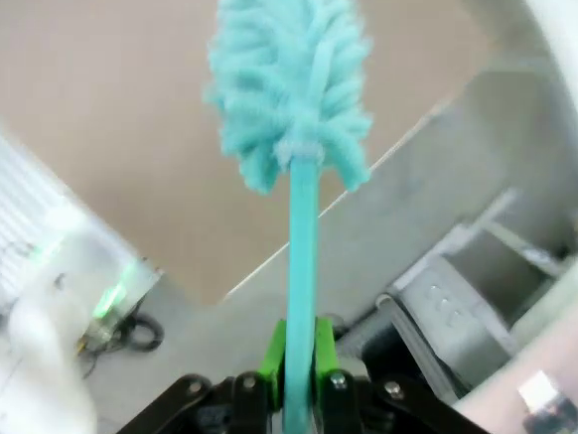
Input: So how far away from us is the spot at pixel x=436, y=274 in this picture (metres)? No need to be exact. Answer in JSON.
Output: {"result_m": 1.38}
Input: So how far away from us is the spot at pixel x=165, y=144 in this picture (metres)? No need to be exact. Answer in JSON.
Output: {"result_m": 0.44}
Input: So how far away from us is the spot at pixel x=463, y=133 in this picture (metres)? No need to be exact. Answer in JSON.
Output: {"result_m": 1.24}
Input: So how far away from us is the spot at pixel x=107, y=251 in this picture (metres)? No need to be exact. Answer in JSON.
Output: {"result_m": 0.56}
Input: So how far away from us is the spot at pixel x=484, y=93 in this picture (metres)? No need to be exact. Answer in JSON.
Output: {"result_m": 1.19}
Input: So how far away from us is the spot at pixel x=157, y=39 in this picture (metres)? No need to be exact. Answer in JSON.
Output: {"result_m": 0.39}
